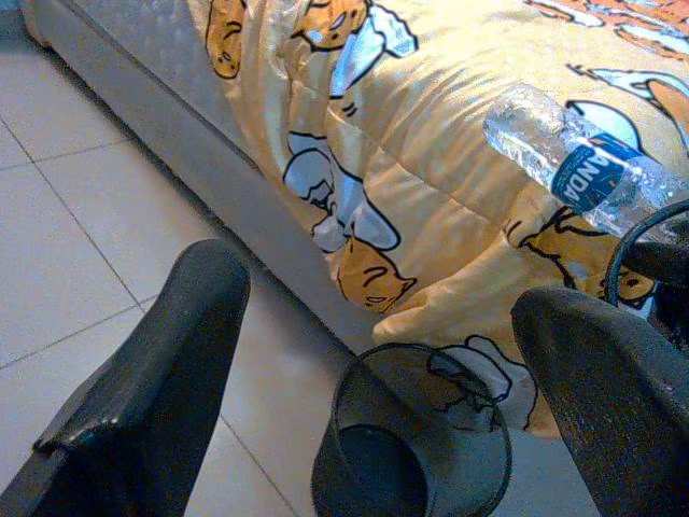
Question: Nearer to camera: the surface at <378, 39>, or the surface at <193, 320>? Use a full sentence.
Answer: Comparing the surface at <378, 39> and the surface at <193, 320>, the smaller distance from the camera belongs to the surface at <193, 320>.

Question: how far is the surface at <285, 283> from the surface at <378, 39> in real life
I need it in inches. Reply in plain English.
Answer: Straight-line distance, the surface at <378, 39> to the surface at <285, 283>: 20.3 inches.

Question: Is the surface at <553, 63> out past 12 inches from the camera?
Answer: Yes

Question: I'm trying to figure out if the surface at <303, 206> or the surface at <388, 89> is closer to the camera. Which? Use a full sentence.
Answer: The nearer to the camera, of the surface at <303, 206> and the surface at <388, 89>, is the surface at <388, 89>.

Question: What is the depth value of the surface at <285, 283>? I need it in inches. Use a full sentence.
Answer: As far as I can tell, the surface at <285, 283> is 36.4 inches from the camera.

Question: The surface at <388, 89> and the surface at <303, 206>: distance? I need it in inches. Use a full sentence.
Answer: Going straight from the surface at <388, 89> to the surface at <303, 206> covers 9.8 inches.

